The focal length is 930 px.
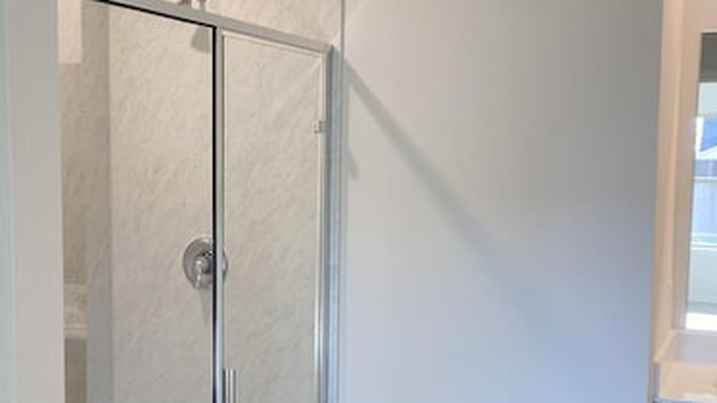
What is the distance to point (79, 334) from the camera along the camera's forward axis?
2460 millimetres

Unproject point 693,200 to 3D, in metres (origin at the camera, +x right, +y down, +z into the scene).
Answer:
(1.09, 0.00, 3.18)

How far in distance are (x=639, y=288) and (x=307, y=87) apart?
3.60 feet

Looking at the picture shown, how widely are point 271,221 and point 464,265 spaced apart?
22.9 inches

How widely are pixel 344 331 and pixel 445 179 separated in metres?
0.57

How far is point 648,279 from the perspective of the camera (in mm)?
2576

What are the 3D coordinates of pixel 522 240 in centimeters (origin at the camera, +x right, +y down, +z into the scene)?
(46, 11, 268)

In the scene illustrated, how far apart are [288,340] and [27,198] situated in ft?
5.31

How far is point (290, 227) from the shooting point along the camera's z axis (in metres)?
2.83

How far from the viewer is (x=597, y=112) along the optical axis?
261cm

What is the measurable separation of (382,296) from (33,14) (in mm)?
1713

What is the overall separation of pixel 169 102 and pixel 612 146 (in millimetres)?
1223

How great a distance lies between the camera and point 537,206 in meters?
2.67

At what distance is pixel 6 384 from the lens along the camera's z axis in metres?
1.29

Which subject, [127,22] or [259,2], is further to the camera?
[259,2]

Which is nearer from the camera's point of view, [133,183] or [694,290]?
[133,183]

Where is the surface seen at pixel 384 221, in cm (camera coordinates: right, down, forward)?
(8, 6, 283)

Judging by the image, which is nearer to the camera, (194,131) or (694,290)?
(194,131)

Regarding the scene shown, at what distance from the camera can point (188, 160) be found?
8.55 ft

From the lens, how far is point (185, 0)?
9.75ft

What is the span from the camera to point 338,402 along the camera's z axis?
2.91m
